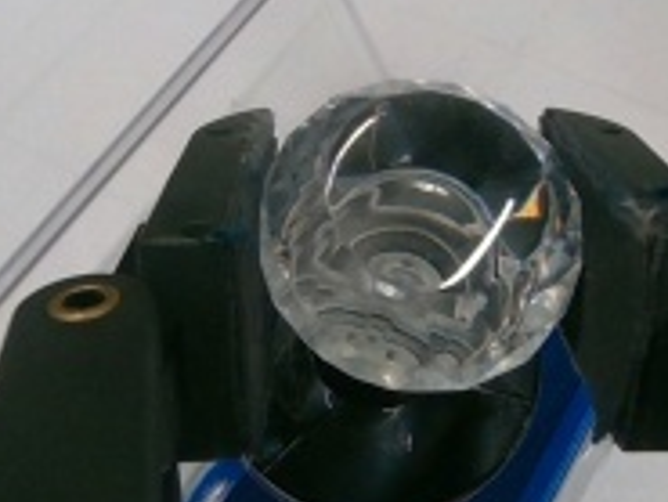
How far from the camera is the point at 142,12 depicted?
12.14 inches

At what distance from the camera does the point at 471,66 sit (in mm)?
283

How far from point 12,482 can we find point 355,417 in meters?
0.06

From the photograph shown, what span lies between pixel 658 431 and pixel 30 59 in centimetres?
28.1

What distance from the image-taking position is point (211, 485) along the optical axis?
8.41 inches

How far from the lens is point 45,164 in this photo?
11.12 inches

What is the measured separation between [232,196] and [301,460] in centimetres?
4.2

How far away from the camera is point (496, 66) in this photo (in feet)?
0.92

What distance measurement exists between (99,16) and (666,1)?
0.22 metres

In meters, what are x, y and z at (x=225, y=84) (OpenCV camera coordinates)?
(-0.039, -0.061, 0.288)

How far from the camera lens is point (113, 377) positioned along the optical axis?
0.07 metres

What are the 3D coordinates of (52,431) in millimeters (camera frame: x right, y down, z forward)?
(-22, 14, 62)

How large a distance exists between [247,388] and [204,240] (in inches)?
0.69

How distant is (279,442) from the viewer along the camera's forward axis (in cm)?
11.0

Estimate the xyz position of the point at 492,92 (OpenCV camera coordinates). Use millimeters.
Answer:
(57, -57, 277)

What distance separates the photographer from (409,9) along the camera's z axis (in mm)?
297

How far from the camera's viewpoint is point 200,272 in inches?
3.14
